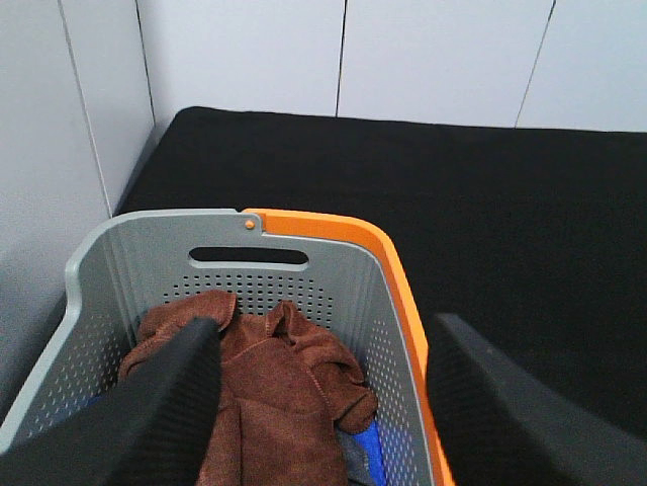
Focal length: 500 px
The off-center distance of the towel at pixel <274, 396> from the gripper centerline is 3.8 cm left.
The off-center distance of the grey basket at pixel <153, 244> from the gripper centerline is 15.1 cm left.
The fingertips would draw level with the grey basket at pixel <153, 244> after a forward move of 32.4 cm.
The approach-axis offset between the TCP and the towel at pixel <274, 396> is 25.7 cm.
